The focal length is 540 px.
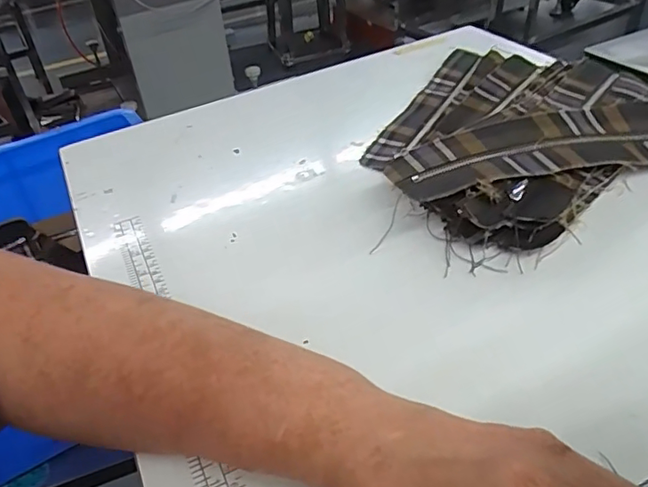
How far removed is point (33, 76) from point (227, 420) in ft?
9.03

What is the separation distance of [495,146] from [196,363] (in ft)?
0.92

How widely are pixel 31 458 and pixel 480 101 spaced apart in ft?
1.91

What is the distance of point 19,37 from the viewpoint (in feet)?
7.27

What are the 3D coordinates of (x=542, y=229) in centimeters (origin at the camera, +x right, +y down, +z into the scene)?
(14.6, -1.0, 37.0)

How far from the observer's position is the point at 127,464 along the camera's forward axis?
56.3 centimetres

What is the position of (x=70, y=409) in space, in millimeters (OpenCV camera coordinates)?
(-122, 80, 249)

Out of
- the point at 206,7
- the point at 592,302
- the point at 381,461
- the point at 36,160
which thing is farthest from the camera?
the point at 206,7

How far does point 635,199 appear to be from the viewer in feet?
1.34

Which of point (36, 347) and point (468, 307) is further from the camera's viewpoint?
point (468, 307)

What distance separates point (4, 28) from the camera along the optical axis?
7.248ft

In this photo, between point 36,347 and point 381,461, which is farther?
point 36,347

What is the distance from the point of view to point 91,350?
9.73 inches

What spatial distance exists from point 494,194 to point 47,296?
283 mm

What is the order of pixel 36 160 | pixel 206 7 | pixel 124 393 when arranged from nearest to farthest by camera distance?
pixel 124 393, pixel 36 160, pixel 206 7

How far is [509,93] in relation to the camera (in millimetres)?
532

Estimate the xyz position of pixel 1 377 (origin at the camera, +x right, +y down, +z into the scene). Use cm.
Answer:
(-15.7, 6.5, 25.1)

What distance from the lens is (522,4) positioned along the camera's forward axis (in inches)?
94.39

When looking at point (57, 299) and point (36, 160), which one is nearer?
point (57, 299)

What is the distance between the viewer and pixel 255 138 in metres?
0.68

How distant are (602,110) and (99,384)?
0.43 metres

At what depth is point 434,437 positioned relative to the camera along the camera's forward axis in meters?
0.22

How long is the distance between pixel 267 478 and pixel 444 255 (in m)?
0.19
